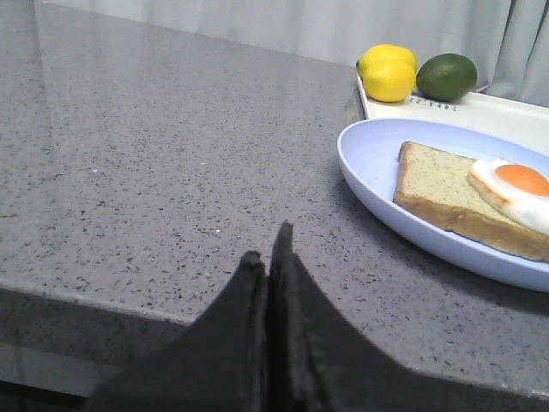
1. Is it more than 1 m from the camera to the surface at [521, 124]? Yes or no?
no
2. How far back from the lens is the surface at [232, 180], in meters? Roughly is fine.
approximately 0.30 m
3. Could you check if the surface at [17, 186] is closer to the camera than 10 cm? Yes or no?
no
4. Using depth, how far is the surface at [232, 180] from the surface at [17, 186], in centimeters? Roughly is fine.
approximately 13 cm
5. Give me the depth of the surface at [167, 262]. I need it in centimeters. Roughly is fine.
approximately 21 cm
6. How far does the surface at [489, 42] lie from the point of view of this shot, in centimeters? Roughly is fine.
approximately 70 cm
